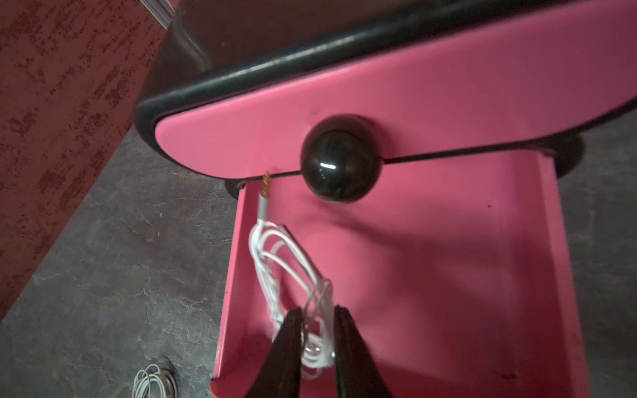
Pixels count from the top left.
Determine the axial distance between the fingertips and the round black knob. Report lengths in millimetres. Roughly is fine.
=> 8
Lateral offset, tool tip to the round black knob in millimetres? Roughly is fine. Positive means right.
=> 8
